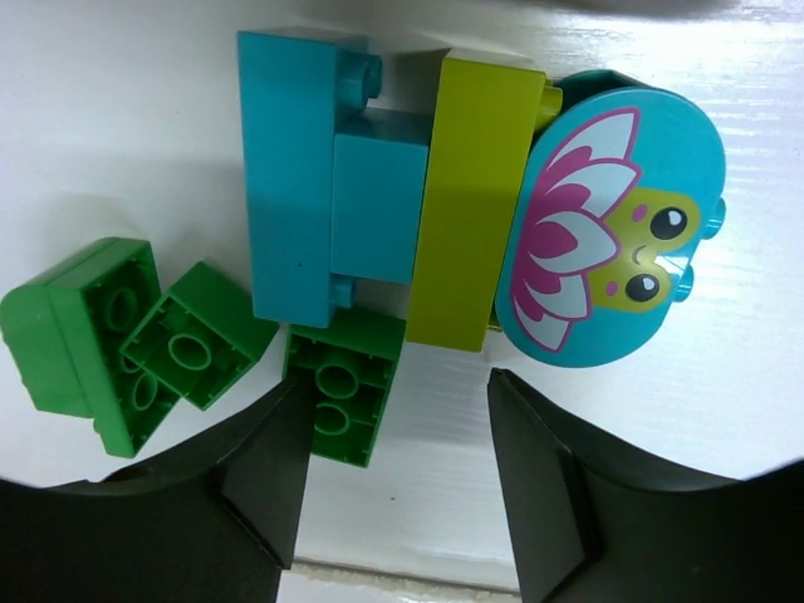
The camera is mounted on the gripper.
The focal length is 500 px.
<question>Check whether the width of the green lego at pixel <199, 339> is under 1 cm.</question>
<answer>No.</answer>
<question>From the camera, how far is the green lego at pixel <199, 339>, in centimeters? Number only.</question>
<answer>14.0</answer>
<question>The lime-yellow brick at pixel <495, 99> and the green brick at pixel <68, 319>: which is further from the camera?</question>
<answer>green brick</answer>
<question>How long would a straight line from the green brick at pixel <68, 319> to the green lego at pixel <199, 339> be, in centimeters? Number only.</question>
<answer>3.3</answer>
